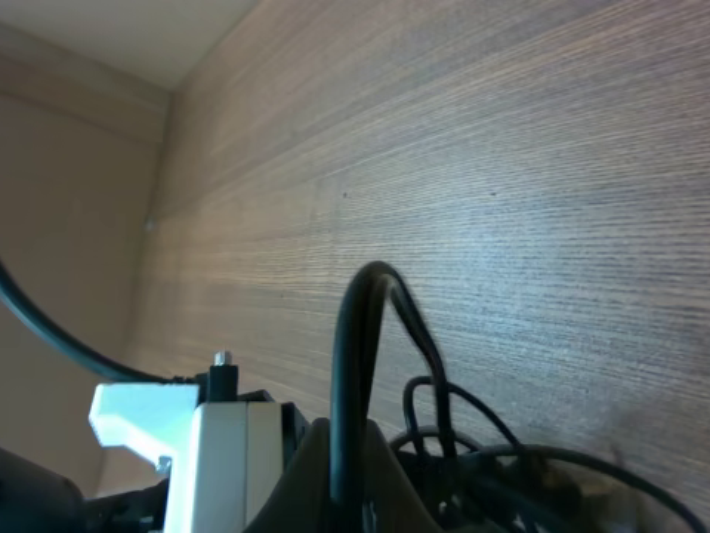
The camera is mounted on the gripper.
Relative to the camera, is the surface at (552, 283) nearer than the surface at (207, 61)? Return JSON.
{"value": true}

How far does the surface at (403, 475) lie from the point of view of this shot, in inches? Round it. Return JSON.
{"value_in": 3}

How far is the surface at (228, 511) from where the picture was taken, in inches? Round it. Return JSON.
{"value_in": 4}

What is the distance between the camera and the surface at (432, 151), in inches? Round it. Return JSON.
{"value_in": 12}

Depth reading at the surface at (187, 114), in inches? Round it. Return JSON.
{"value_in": 32}

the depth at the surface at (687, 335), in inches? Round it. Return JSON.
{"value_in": 7}

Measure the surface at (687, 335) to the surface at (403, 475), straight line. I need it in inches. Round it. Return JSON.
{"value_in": 7}

